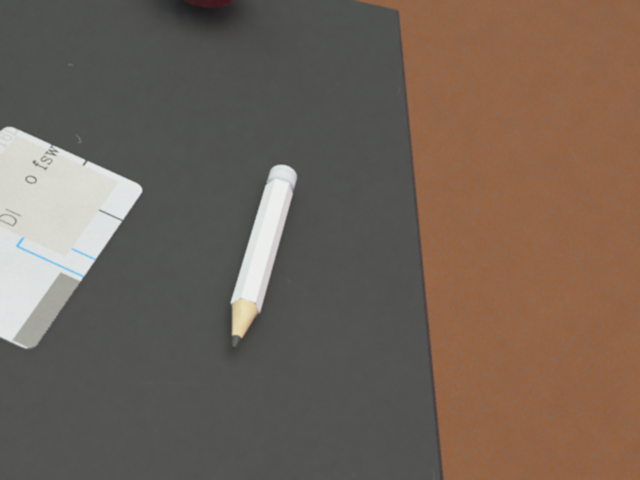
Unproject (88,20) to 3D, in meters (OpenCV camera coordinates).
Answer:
(-0.091, -0.086, 0.548)

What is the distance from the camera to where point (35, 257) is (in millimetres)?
456

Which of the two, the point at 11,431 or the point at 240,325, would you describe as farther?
the point at 240,325

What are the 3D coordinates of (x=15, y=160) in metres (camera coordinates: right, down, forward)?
(-0.105, -0.027, 0.483)

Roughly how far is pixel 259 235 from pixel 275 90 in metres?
0.092

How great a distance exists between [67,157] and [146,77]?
59 mm

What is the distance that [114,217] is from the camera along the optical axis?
18.81 inches

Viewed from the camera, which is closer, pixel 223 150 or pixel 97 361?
pixel 97 361

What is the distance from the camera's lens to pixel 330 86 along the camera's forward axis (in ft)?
1.842

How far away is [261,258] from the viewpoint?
1.547ft

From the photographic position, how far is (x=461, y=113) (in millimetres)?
1845

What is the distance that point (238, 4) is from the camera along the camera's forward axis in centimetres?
58.2

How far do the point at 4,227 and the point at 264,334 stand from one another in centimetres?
9.3

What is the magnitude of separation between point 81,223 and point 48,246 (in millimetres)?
16

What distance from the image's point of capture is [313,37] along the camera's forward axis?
58.1 cm

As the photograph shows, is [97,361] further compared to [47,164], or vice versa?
[47,164]

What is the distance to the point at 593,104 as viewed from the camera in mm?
1943
